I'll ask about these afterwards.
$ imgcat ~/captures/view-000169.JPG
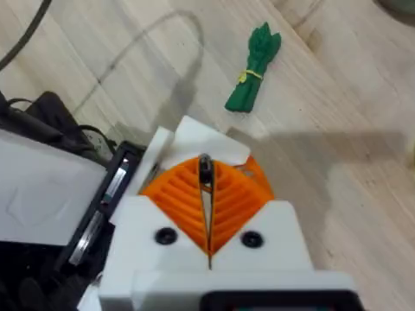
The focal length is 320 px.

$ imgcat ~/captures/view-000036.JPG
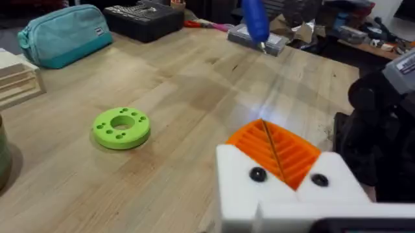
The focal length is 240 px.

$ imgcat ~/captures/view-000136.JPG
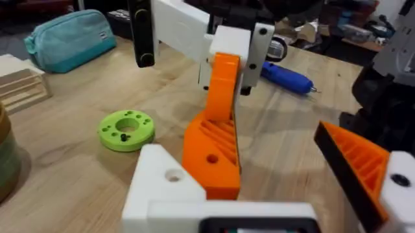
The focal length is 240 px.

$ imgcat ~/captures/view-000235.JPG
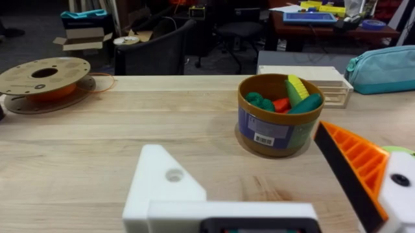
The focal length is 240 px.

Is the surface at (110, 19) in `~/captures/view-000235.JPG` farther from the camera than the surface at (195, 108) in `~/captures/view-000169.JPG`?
yes
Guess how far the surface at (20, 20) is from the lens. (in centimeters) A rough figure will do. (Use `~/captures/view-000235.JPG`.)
398 centimetres
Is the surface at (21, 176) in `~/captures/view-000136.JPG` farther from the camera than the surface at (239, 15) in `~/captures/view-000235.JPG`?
no
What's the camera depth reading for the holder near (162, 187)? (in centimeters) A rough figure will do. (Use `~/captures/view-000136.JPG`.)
10 centimetres
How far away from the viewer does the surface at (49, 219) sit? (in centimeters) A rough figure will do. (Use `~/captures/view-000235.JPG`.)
32 centimetres
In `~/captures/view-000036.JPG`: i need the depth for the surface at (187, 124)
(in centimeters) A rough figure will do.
44 centimetres
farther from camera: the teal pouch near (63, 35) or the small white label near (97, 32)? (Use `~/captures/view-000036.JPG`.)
the small white label
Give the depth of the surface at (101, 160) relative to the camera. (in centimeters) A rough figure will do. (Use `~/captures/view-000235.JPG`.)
40 centimetres
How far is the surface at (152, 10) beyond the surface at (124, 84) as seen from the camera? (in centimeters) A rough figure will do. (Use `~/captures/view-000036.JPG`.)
25 centimetres
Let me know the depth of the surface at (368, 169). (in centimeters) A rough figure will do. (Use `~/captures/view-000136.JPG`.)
12 centimetres
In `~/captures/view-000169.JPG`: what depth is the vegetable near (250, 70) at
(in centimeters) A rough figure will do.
35 centimetres
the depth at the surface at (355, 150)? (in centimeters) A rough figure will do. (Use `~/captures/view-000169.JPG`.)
35 centimetres
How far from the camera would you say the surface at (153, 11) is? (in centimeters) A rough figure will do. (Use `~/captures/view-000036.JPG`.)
76 centimetres
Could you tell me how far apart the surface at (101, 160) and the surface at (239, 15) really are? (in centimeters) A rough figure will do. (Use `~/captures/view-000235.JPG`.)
277 centimetres
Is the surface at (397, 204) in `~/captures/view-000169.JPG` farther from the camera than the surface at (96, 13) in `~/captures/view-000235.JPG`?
no
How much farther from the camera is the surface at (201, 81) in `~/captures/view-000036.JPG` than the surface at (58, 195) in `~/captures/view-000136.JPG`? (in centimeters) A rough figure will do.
28 centimetres
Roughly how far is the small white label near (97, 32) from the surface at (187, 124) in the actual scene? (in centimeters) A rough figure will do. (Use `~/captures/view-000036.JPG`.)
38 centimetres
